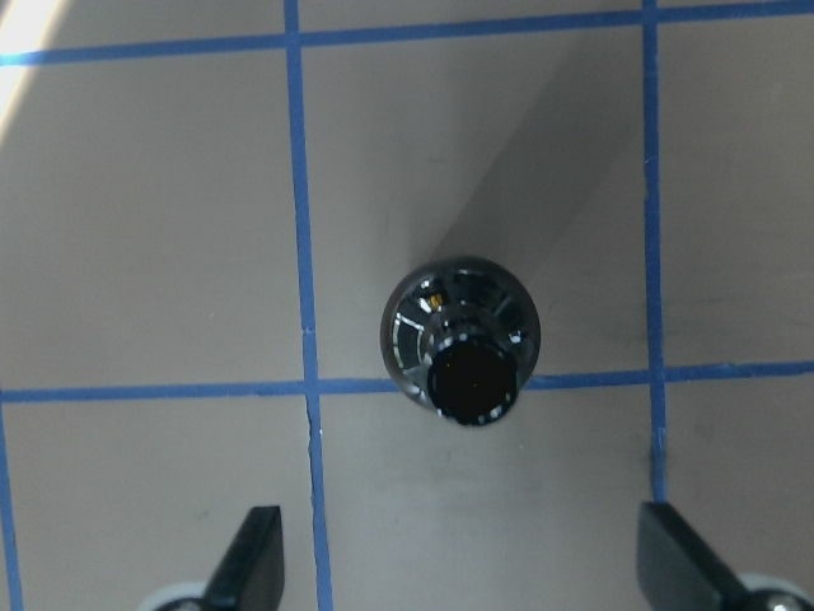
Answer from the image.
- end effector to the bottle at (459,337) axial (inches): 2.3
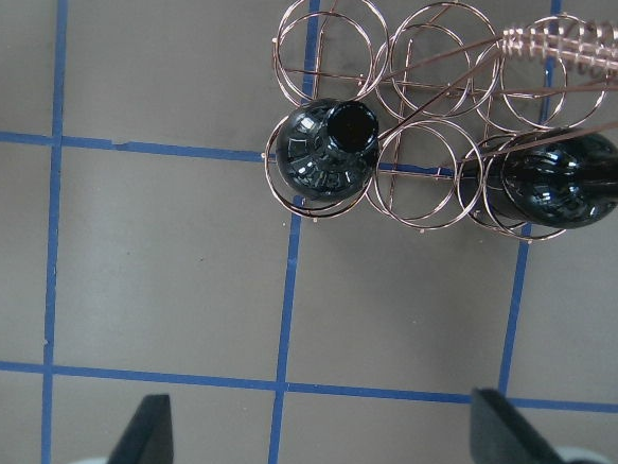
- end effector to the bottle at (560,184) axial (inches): 6.9
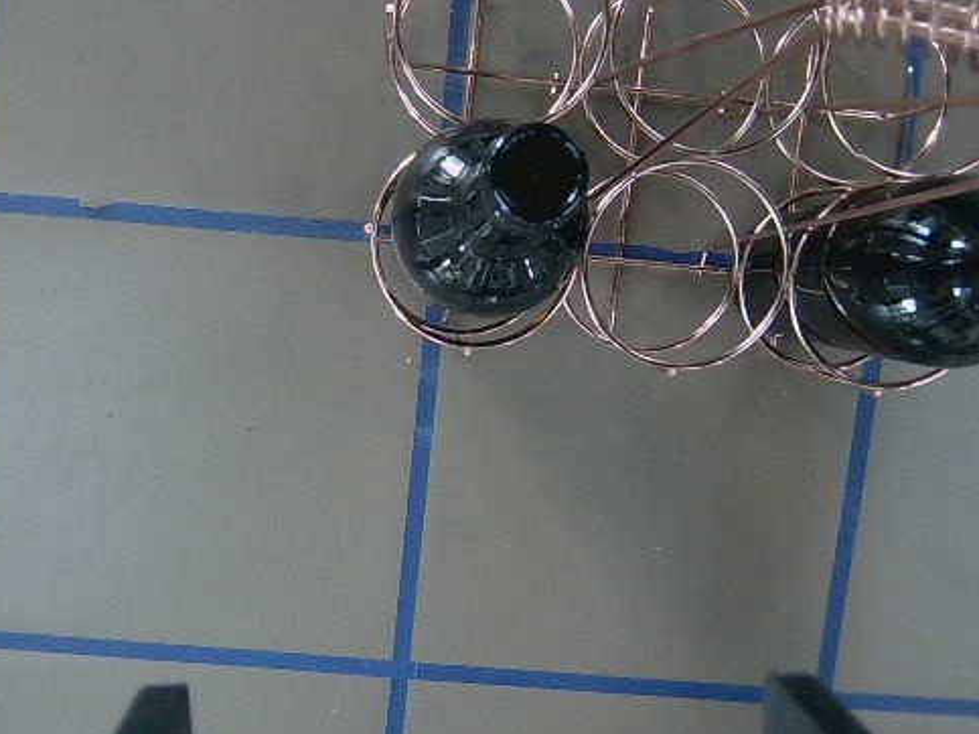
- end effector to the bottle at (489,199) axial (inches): 3.8
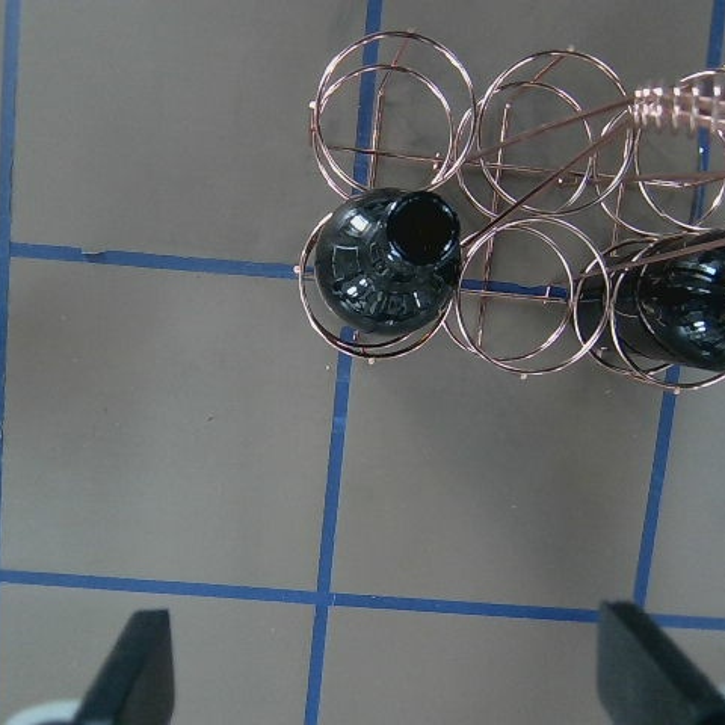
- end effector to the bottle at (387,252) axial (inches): 3.6
